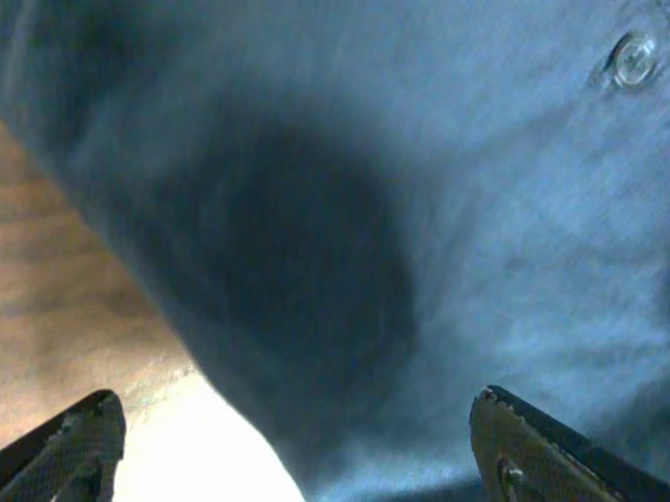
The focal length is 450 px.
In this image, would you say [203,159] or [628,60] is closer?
[203,159]

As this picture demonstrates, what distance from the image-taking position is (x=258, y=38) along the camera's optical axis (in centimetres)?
12.9

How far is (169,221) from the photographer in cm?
12.8

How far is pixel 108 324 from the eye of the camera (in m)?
0.13

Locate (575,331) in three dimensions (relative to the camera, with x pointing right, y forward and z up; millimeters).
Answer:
(82, 161, -27)

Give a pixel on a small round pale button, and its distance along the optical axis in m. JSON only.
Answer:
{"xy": [634, 59], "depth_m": 0.150}

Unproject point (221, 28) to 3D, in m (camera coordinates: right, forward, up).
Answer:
(-0.033, 0.127, 0.064)

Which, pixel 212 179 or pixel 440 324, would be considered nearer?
pixel 212 179

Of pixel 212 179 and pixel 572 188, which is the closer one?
pixel 212 179

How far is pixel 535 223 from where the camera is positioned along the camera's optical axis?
0.15m

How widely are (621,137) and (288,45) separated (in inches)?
4.39

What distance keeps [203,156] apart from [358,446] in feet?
0.34

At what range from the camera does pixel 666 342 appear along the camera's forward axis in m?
0.17

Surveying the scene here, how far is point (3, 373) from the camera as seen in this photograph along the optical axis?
0.393 feet

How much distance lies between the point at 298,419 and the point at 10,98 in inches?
4.99

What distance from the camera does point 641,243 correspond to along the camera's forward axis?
160mm

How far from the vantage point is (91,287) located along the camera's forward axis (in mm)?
127
